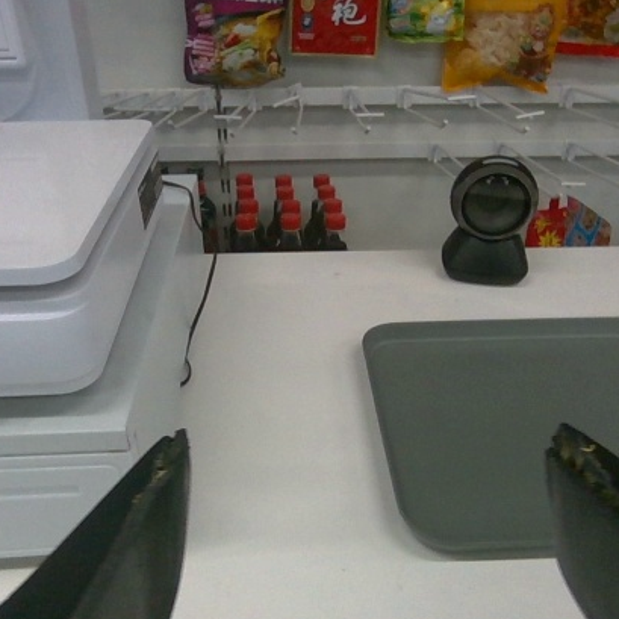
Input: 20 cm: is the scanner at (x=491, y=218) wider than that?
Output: nope
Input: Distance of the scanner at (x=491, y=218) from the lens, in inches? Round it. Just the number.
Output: 26
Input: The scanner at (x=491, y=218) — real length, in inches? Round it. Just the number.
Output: 5
